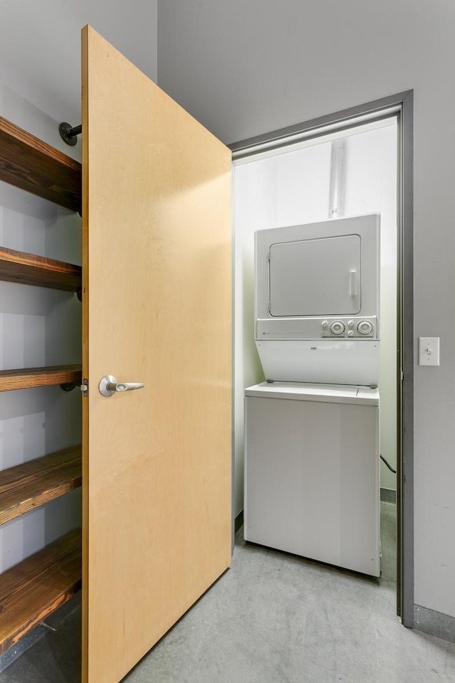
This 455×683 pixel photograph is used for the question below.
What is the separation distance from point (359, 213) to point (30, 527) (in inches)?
108

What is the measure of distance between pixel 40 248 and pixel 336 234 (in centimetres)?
146

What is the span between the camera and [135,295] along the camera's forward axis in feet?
4.00

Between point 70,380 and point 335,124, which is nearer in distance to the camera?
point 70,380

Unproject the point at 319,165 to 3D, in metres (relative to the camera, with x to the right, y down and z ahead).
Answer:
(0.71, -1.37, 2.77)

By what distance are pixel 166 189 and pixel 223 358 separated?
0.79 m

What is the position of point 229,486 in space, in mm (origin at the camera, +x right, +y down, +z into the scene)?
(9, 733, 1809)

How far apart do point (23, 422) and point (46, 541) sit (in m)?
0.48

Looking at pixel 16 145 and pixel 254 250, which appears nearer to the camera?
pixel 16 145

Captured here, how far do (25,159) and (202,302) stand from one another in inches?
31.6

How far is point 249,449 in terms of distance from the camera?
2031mm

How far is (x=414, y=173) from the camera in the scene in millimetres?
1429

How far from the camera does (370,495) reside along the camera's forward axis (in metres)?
1.73

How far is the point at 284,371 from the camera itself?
7.37 ft

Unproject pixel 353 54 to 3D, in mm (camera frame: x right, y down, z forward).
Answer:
(536, -1219, 1517)

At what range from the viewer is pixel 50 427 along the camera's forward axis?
1.37 meters

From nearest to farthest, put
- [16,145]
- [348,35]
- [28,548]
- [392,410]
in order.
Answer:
1. [16,145]
2. [28,548]
3. [348,35]
4. [392,410]

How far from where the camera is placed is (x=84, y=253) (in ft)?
3.43

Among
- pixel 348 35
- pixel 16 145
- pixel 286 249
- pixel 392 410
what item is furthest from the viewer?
pixel 392 410

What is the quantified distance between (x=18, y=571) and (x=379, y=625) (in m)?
1.41

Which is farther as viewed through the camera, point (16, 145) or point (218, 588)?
point (218, 588)

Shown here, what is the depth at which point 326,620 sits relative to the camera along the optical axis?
1498mm

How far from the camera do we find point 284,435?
76.1 inches
